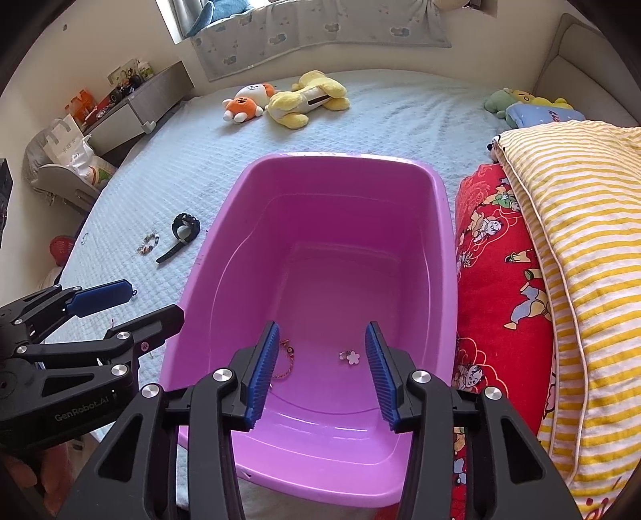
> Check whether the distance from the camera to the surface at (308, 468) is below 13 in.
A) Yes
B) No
A
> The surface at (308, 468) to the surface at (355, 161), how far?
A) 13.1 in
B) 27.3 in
A
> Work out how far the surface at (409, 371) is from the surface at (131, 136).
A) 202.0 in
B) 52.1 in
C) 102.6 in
B
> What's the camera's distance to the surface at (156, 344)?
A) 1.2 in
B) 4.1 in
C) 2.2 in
B
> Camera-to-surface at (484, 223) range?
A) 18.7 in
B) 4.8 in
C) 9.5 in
C
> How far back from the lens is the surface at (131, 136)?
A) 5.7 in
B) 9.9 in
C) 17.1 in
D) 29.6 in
D
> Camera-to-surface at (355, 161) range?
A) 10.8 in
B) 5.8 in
A
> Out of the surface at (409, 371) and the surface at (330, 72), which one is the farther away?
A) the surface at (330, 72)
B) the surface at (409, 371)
A
